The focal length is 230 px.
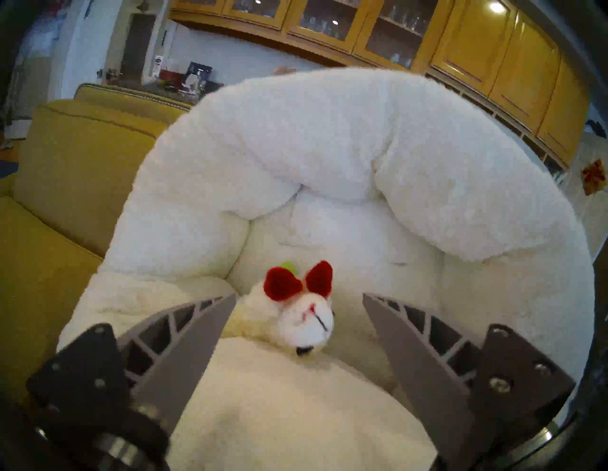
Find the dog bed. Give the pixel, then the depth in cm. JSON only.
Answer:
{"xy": [328, 138], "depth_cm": 19.3}

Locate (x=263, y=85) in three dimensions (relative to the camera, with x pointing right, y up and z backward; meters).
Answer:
(-0.032, 0.134, -0.198)

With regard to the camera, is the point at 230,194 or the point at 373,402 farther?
the point at 230,194

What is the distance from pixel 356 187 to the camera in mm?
239

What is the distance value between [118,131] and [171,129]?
33.3 cm

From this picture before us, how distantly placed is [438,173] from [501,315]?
12.4 centimetres

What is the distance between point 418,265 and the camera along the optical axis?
0.286 meters

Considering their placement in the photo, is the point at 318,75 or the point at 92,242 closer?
the point at 318,75

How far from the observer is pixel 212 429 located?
0.364 ft

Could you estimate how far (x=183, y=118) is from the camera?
0.771 ft

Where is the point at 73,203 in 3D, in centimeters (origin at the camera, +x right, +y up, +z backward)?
(-48.7, 6.4, -41.4)

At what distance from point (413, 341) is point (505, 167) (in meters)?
0.136

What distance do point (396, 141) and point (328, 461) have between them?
209 millimetres

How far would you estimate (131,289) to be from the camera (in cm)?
21.8

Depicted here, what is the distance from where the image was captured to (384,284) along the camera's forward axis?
0.295m

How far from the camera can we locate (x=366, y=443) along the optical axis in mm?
114

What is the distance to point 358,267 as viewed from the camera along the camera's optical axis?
0.984 ft

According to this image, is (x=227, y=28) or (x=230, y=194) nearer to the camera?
(x=230, y=194)
